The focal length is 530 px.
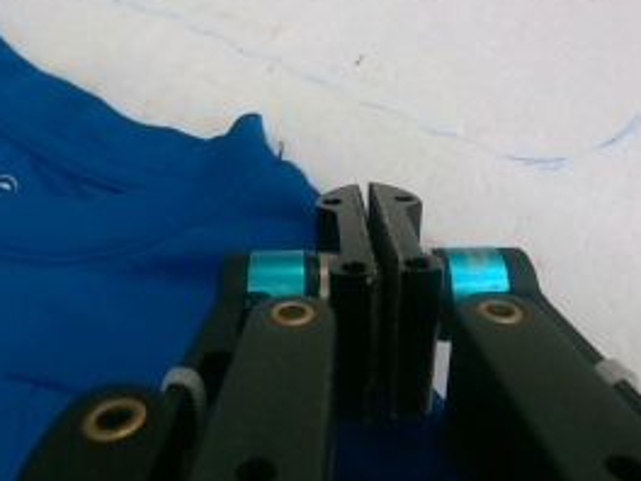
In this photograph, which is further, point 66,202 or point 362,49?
point 362,49

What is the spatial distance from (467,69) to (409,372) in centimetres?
9.9

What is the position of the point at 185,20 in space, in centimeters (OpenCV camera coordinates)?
(-4.3, -7.0, 16.6)

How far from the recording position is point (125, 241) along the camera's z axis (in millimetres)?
124

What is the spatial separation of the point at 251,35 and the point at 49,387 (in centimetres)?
11.3

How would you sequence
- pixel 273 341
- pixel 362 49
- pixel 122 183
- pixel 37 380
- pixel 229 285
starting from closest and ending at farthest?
pixel 273 341
pixel 229 285
pixel 37 380
pixel 122 183
pixel 362 49

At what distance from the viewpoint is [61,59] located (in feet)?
0.53

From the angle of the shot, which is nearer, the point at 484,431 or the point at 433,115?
the point at 484,431

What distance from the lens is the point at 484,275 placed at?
0.09 metres

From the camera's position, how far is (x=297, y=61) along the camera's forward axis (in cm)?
15.5

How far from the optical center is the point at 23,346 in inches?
4.58

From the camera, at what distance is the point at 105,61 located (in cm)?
16.0

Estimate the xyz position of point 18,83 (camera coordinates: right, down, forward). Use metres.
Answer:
(-0.090, -0.047, 0.154)

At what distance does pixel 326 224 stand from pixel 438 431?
41 mm

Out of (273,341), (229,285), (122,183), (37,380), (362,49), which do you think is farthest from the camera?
(362,49)

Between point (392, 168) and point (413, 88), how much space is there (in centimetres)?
2.8

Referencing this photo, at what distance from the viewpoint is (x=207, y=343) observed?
74 mm

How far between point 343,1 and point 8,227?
11.7 centimetres

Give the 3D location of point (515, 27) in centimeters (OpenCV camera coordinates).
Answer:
(5.8, -6.3, 15.5)

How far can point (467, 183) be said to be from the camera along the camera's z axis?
5.20 inches

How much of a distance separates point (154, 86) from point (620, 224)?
0.13 meters

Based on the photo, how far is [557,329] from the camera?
0.225 feet
